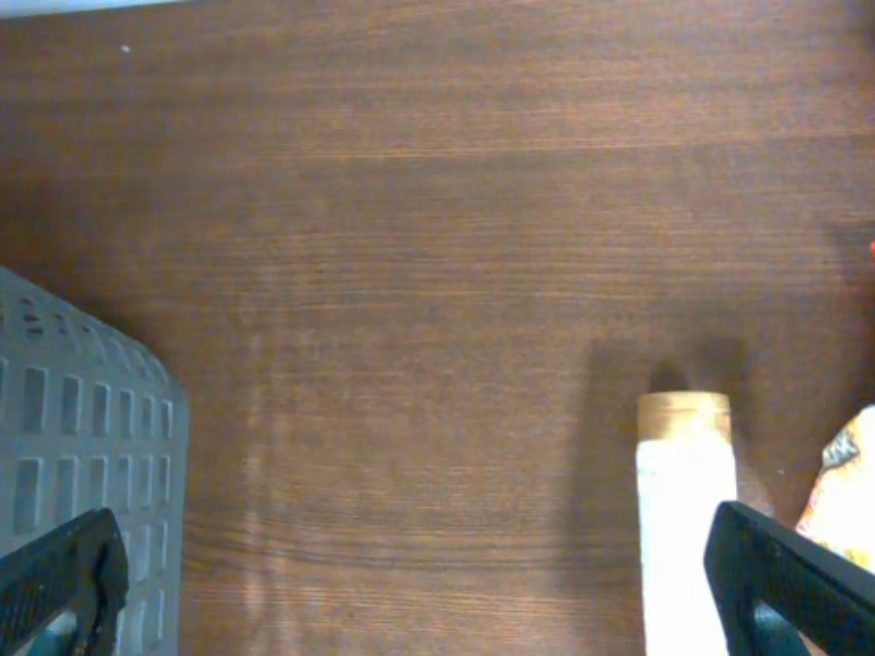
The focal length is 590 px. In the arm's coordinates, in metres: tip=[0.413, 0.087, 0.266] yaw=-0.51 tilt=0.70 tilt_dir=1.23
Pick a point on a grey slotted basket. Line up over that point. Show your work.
Grey slotted basket: pixel (10, 409)
Where the gripper would land: (481, 488)
Error right in the picture ≈ -0.166 m
Error up in the picture ≈ 0.031 m
Picture right, in the arm's axes = (cos(yaw), sin(yaw)) = (cos(-0.51), sin(-0.51)) = (0.873, -0.488)
Picture up, in the arm's axes = (-sin(yaw), cos(yaw)) = (0.488, 0.873)
Move = error right × picture right + error up × picture up = -0.166 × (0.873, -0.488) + 0.031 × (0.488, 0.873) = (-0.130, 0.108) m
Goal = tip + move = (0.413, 0.087) + (-0.130, 0.108) = (0.283, 0.195) m
Distance to move = √((-0.130)² + 0.108²) = 0.169 m
Lined up before moving (within 0.02 m)? 0.169 ≥ 0.02, so no
